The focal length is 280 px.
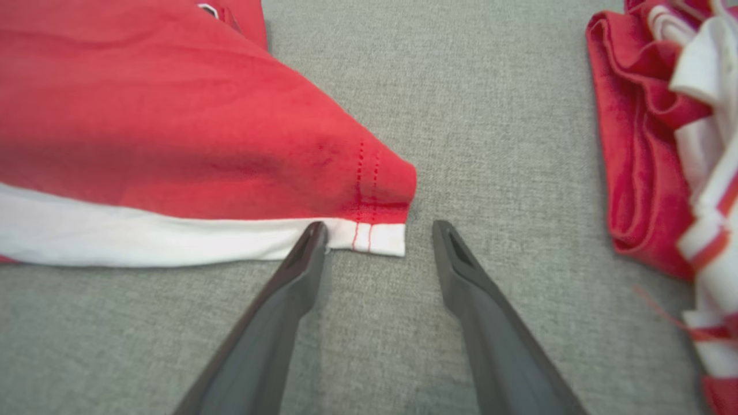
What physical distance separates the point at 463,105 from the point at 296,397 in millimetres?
123

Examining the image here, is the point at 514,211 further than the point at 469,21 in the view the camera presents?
No

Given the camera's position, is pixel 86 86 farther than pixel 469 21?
No

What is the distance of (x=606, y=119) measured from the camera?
106mm

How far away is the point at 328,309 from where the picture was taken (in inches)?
3.42

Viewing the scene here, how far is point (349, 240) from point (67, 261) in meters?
0.11

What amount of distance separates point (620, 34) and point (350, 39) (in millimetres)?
129

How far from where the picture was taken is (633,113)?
0.333ft

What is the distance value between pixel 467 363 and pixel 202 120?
0.353 feet

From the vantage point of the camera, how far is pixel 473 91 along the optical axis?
0.13 m

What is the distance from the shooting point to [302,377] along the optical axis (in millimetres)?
79

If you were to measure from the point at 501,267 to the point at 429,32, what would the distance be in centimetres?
13.6

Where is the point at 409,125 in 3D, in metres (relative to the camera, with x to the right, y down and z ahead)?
(0.018, -0.034, 0.121)

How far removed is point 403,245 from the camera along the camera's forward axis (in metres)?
0.09

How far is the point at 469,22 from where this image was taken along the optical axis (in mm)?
160

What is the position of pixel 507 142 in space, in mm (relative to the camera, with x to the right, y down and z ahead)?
(54, -24, 110)

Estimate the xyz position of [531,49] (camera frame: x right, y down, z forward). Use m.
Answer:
(0.083, -0.078, 0.141)

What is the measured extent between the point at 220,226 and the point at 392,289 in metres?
0.06

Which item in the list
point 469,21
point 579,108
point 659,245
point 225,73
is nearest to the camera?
point 659,245

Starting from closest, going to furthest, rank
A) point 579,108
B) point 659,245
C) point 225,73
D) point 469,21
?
point 659,245 < point 225,73 < point 579,108 < point 469,21

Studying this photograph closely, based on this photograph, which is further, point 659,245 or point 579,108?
point 579,108

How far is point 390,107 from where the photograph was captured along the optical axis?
0.13m

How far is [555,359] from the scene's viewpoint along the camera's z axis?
0.07 metres
